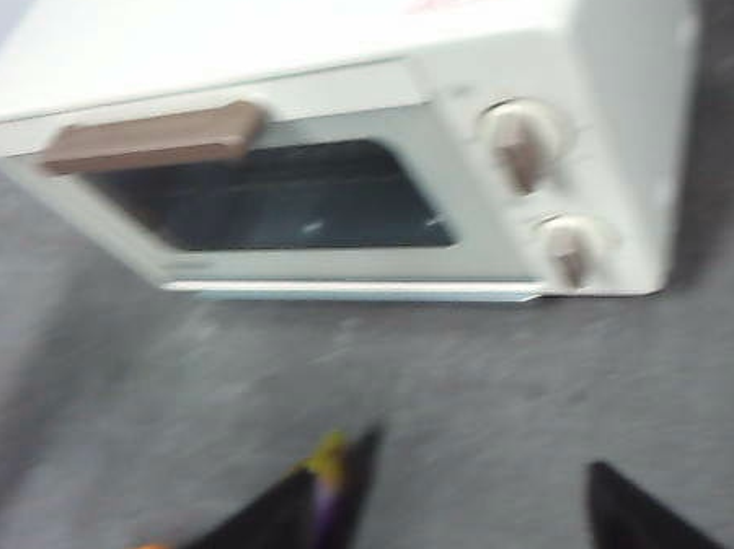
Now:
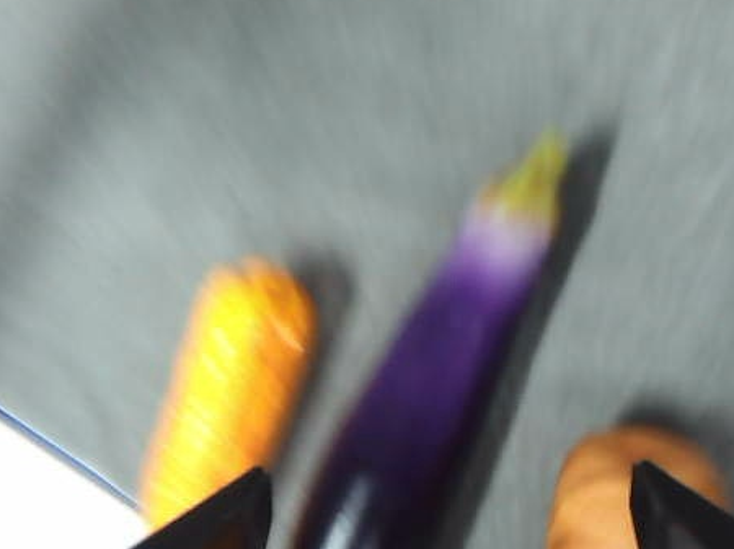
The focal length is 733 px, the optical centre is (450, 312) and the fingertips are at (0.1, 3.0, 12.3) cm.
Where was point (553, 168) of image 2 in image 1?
[338, 446]
